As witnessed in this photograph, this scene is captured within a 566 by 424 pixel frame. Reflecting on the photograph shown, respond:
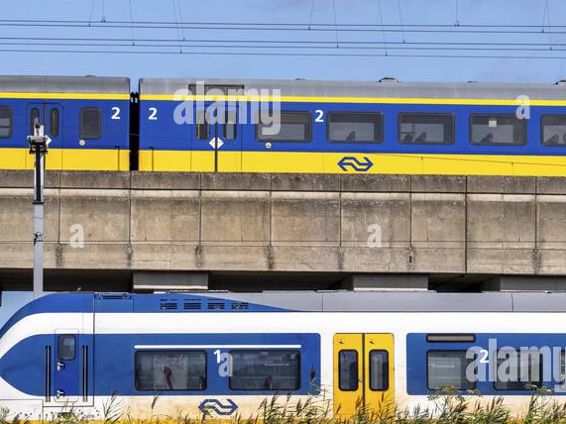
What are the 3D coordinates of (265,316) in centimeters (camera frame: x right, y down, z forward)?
(-33, 191, 2569)

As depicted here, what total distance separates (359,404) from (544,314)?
405cm

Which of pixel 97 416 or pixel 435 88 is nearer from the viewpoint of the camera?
pixel 97 416

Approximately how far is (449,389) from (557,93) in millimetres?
17026

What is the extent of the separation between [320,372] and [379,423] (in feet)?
22.6

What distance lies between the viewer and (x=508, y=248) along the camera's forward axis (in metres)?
34.8

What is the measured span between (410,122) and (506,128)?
2.59m

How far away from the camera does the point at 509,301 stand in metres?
26.3

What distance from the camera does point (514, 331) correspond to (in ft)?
85.6

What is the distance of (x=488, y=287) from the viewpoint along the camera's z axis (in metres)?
36.1

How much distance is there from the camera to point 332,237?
3432 centimetres

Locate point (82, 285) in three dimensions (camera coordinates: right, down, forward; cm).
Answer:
(-552, 204, 3843)

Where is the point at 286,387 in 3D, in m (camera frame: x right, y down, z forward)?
(0.07, 3.18, 25.43)

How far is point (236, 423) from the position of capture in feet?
62.3

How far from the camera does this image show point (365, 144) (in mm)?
36761

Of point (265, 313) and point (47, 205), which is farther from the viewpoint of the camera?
point (47, 205)

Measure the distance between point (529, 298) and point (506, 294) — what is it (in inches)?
17.5

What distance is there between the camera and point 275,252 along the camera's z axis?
34.3m

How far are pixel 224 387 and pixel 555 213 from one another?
12534mm

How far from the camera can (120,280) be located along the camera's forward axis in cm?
3684
